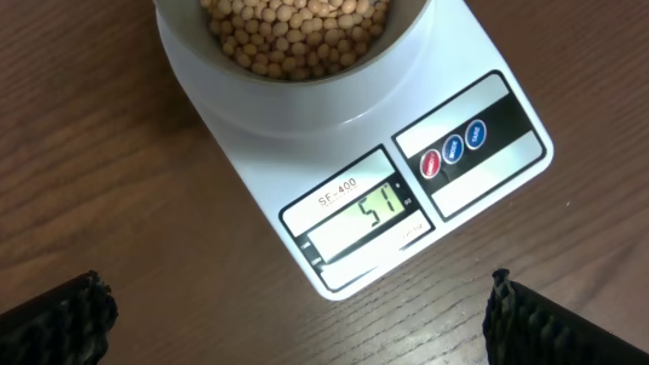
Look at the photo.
<question>How long is it, the display at <378, 206>?
[1] 0.109 meters
[2] 0.051 meters</question>
<answer>2</answer>
<question>Tell me how far it is between the bowl at <279, 108> and the display at <378, 206>.
[1] 0.153 meters
[2] 0.080 meters
[3] 0.042 meters</question>
<answer>2</answer>
<question>Let's figure out how wide the display at <378, 206> is.</question>
<answer>0.017 meters.</answer>
<question>When you look at this picture and think about how far things are from the camera, which would you say is nearer, the bowl at <279, 108> or the display at <378, 206>?
[1] the bowl
[2] the display</question>
<answer>1</answer>
